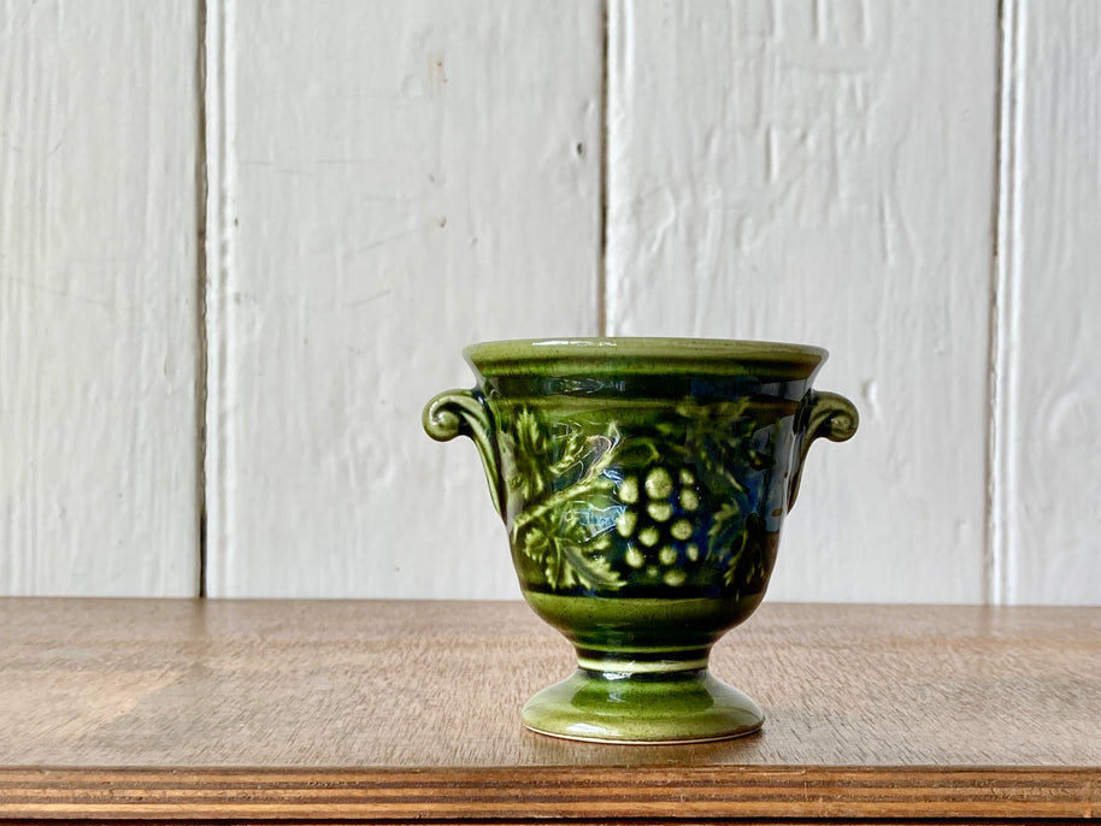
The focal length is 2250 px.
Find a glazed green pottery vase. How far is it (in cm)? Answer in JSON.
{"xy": [641, 509], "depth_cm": 56.5}
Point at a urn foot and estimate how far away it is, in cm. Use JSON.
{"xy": [641, 708], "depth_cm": 58.4}
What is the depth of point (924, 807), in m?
0.550
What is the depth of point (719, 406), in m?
0.562
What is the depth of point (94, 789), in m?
0.543
